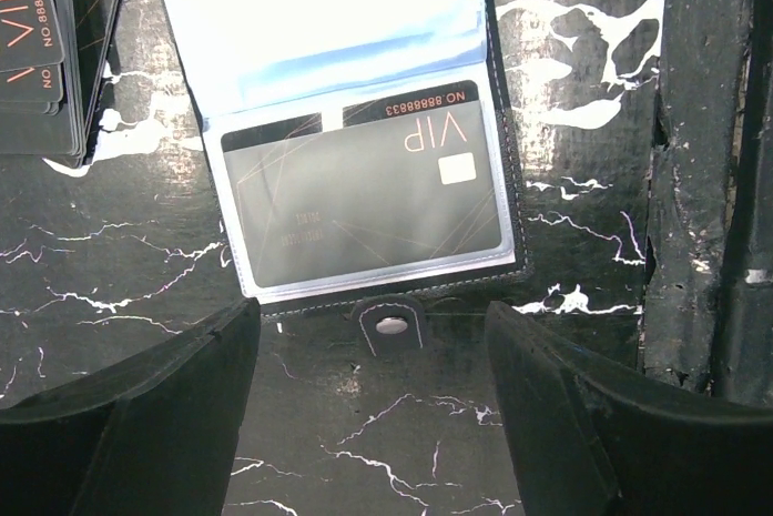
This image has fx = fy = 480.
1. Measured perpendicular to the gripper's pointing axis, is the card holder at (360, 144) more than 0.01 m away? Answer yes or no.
Yes
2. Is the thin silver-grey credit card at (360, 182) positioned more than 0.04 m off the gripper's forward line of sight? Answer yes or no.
No
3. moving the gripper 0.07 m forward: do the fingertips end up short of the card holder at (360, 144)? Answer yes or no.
No
